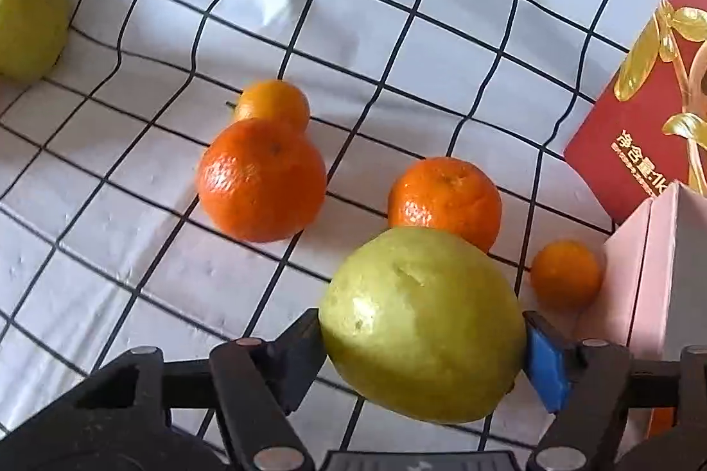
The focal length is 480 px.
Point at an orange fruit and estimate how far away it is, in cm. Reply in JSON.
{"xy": [259, 174], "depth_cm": 16.2}
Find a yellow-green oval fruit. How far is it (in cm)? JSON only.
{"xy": [423, 325], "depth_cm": 10.7}
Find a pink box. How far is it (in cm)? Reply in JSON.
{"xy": [691, 276], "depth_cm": 18.5}
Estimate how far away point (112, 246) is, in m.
0.168
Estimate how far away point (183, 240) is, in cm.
17.9
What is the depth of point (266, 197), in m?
0.164
